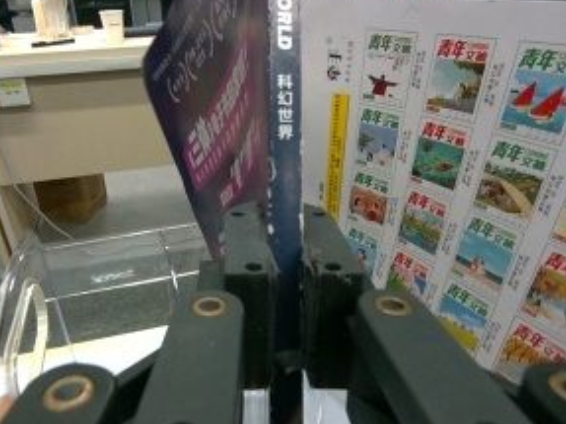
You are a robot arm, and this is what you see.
(1) Of the two, pixel x=24, y=83 and pixel x=541, y=322, which one is farther back?
Solution: pixel x=24, y=83
(2) Could you work out the distance between the white magazine near x=492, y=166 and pixel x=166, y=217?
Solution: 173.6 cm
(3) Which one is deeper in the image, pixel x=77, y=164 or the white magazine near x=492, y=166?
Solution: pixel x=77, y=164
(4) Give the depth of pixel x=478, y=198 relative to the camera.
Solution: 19.7 cm
